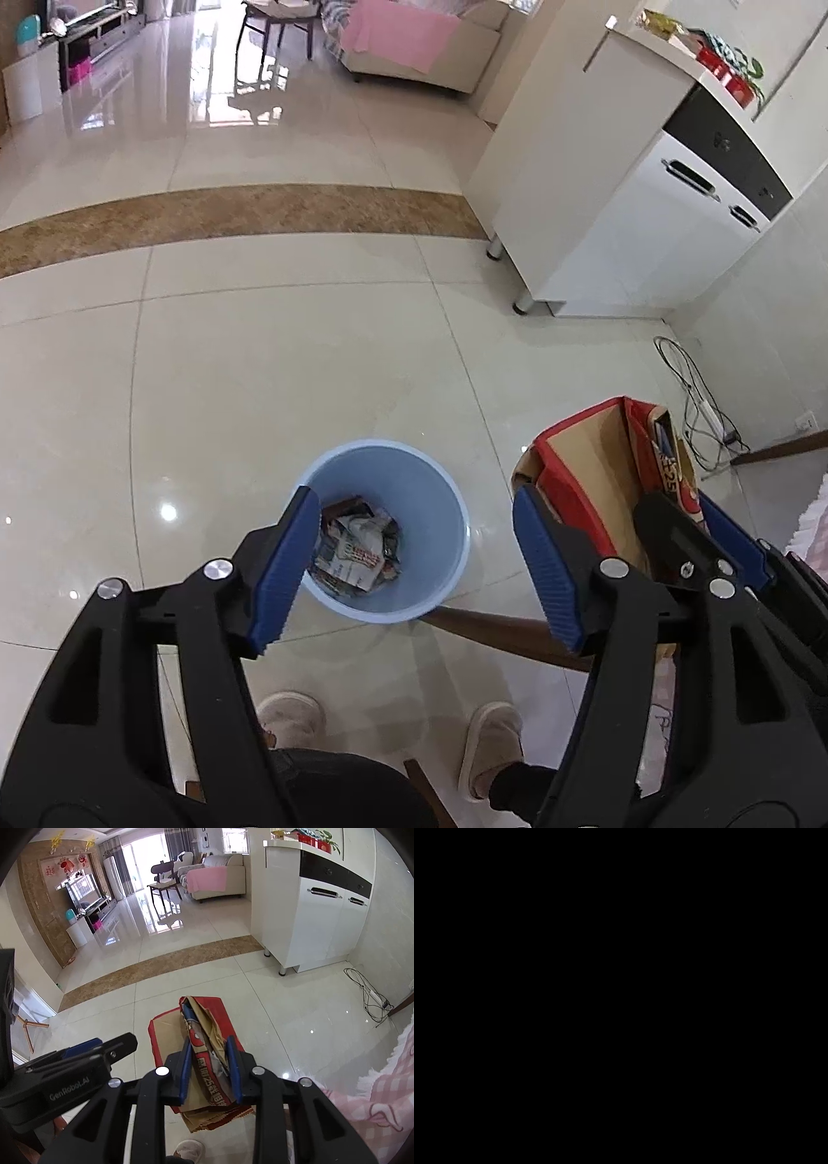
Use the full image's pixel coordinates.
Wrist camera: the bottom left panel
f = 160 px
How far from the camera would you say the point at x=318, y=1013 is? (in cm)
~81.6 cm
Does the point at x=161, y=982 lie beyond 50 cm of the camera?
yes
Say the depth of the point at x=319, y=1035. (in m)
~0.733 m
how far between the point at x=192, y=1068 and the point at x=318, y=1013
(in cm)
~99.3 cm
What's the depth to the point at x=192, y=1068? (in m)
~0.104 m
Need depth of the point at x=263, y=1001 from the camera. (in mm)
~919 mm
